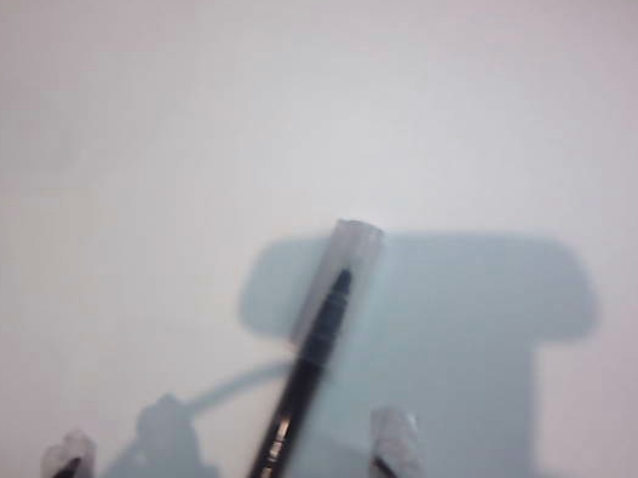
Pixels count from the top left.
the pen near (303, 378) left-right relation to gripper: Right.
camera depth of the pen near (303, 378): 13.6cm.
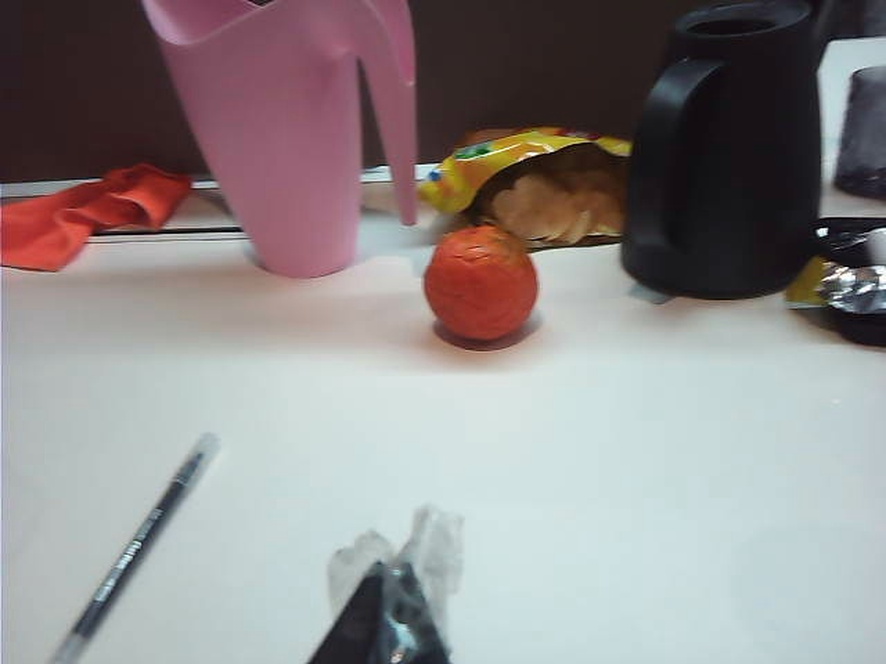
the orange ball left-right relation to gripper: Right.
camera depth of the orange ball: 37.4cm.
